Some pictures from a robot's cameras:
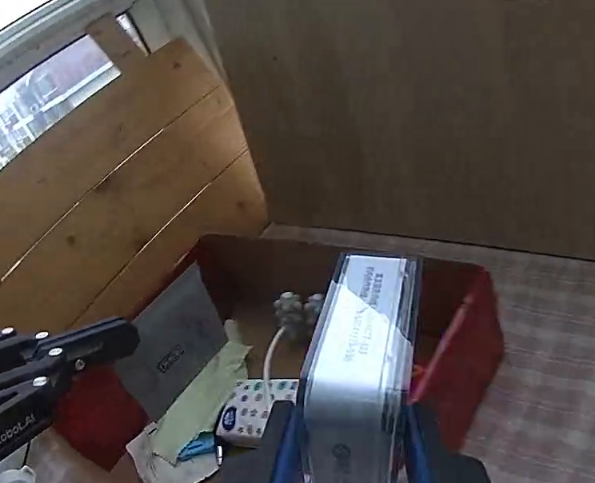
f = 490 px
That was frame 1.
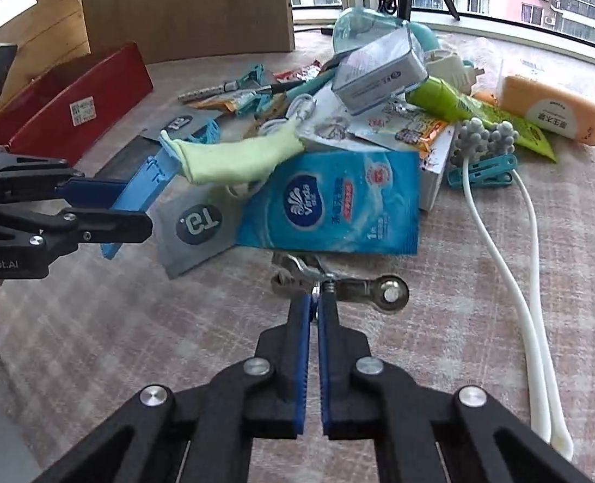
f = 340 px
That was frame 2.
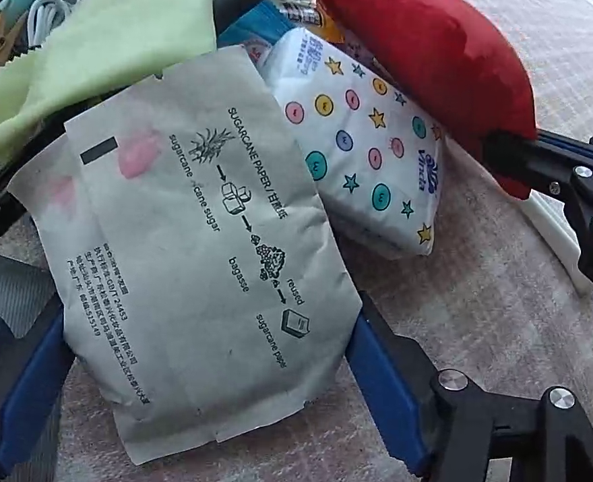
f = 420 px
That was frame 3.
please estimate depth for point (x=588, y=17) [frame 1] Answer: 0.272 m
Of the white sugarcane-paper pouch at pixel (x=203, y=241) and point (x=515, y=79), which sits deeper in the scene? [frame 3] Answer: point (x=515, y=79)
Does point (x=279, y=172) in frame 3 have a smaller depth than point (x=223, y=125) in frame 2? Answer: yes
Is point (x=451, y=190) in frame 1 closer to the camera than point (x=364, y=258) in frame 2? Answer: no
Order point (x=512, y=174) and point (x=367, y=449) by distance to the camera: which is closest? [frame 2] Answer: point (x=367, y=449)
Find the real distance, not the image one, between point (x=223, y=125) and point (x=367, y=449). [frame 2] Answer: 0.316 m
